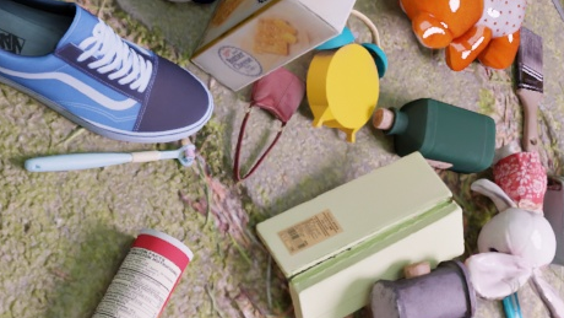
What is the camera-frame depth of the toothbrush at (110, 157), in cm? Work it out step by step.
Edge pixels: (25, 168), (196, 154)
Physical span parallel to the image plane ≈ 15.2 cm
Span in the image = √((196 − 25)² + (168 − 154)²) = 172 px
Focal length ≈ 1130 px
Distance from the camera = focal length × physical span ÷ span in the image = 1130 × 15.2 ÷ 172 = 99.9 cm
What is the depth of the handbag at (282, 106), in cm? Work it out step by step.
Edge pixels: (296, 75), (235, 180)
Physical span parallel to the image plane ≈ 11.7 cm
Span in the image = √((296 − 235)² + (180 − 75)²) = 121 px
Distance from the camera = focal length × physical span ÷ span in the image = 1130 × 11.7 ÷ 121 = 109.3 cm
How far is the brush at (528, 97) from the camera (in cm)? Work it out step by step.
Edge pixels: (528, 28), (528, 151)
Physical span parallel to the image plane ≈ 14.2 cm
Span in the image = 151 − 28 = 123 px
Distance from the camera = focal length × physical span ÷ span in the image = 1130 × 14.2 ÷ 123 = 130.5 cm
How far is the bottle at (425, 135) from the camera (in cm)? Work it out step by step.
Edge pixels: (371, 116), (495, 153)
Physical span parallel to the image plane ≈ 13.5 cm
Span in the image = √((495 − 371)² + (153 − 116)²) = 129 px
Distance from the camera = focal length × physical span ÷ span in the image = 1130 × 13.5 ÷ 129 = 118.3 cm
